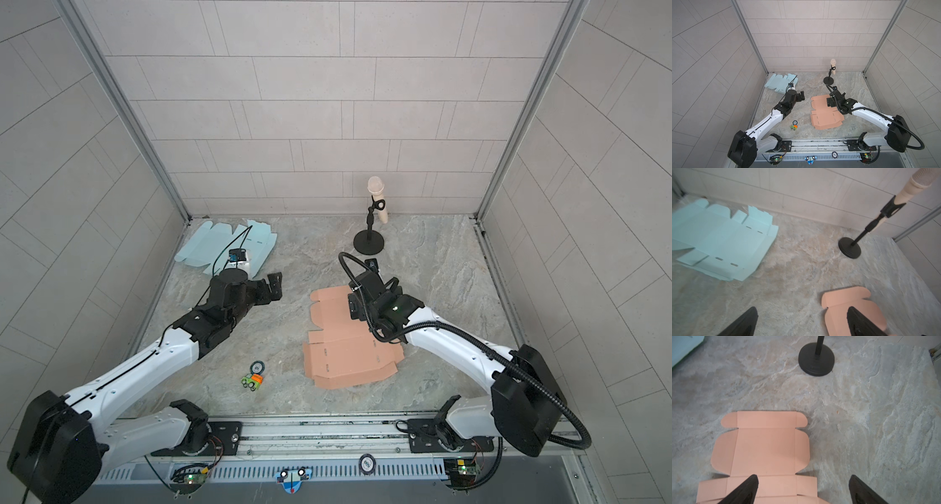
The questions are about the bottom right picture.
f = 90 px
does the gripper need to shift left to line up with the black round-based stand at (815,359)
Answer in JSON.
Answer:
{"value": false}
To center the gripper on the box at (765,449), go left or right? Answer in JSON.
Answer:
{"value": "left"}
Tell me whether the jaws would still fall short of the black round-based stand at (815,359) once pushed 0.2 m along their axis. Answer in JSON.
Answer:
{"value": true}
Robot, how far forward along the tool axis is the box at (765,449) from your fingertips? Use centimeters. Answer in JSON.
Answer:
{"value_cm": 11.8}
